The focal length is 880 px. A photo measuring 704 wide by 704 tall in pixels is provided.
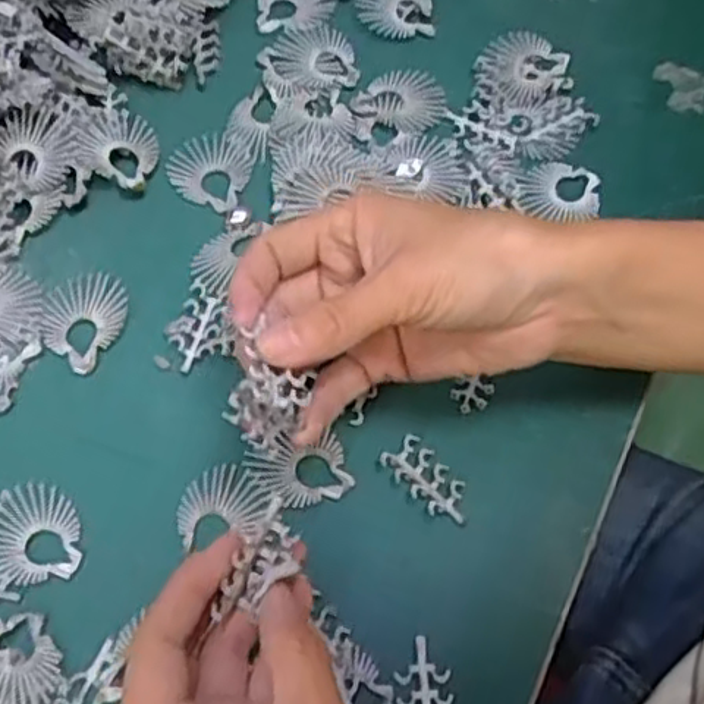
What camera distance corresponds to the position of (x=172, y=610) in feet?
0.83

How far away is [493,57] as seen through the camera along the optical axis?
459 mm

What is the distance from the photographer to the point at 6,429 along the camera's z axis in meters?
0.37

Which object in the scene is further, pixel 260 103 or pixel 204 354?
pixel 260 103

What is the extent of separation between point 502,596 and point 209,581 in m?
0.14

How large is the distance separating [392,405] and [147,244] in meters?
0.14

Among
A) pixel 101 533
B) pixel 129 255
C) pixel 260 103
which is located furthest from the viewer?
pixel 260 103

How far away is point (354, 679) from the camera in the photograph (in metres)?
0.33

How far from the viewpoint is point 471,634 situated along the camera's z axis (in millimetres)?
339

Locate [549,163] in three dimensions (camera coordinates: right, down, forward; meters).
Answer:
(0.098, -0.094, 0.437)

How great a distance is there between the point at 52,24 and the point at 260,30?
10.6 centimetres

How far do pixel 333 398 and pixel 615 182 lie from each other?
0.671ft

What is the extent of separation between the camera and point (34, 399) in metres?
0.38

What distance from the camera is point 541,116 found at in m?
0.44

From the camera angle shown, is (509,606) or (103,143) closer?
(509,606)

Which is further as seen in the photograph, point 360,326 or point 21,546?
point 21,546

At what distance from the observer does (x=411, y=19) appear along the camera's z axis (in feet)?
1.55

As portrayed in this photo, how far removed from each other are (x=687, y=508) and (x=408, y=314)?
288mm

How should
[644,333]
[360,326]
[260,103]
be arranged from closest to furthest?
[360,326]
[644,333]
[260,103]

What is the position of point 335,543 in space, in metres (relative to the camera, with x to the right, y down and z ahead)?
(-0.007, 0.077, 0.352)

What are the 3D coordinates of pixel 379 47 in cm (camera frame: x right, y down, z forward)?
(1.4, -16.1, 46.7)

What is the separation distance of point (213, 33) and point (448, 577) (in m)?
0.30

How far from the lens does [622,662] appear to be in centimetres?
43.0
